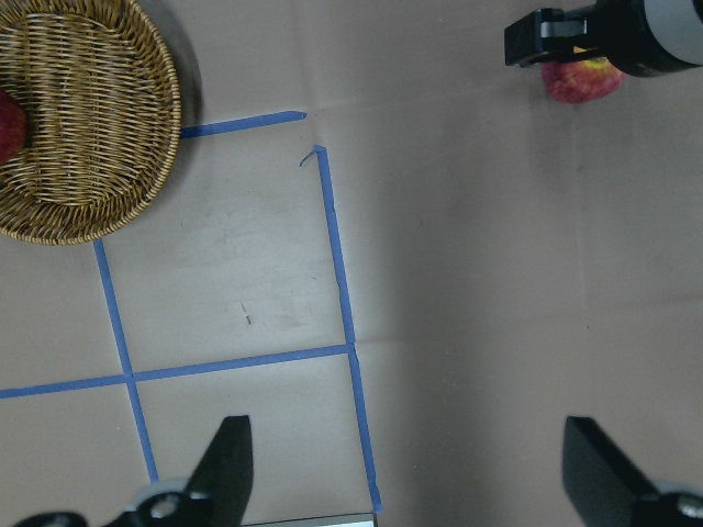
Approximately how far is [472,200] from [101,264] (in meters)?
0.371

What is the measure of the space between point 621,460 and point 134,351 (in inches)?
19.63

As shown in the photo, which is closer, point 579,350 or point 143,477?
point 579,350

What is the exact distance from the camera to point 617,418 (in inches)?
20.58

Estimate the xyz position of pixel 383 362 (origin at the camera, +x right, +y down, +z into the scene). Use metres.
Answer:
(0.030, 0.099, 0.518)

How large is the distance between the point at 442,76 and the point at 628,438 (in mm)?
412

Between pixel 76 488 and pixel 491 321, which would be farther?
pixel 76 488

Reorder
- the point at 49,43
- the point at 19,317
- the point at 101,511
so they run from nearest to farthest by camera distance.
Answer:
the point at 49,43
the point at 19,317
the point at 101,511

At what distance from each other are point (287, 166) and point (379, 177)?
89 millimetres

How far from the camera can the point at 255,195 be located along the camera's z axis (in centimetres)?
49.4

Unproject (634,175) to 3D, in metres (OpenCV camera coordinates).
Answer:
(0.265, -0.086, 0.483)

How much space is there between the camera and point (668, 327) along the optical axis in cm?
50.6

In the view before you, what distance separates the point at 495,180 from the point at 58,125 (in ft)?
1.371

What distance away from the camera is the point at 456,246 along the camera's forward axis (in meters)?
0.497

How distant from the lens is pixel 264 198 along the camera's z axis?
494mm

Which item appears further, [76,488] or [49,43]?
[76,488]

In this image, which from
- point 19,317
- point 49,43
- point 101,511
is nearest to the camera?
point 49,43

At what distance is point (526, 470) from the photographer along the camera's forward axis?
0.534m

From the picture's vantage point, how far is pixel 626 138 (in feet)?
1.567

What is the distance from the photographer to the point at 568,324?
1.664ft

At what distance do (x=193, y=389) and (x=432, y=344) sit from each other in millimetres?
250

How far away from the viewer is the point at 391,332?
0.513 m

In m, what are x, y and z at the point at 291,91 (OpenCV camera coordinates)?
(-0.059, -0.163, 0.477)
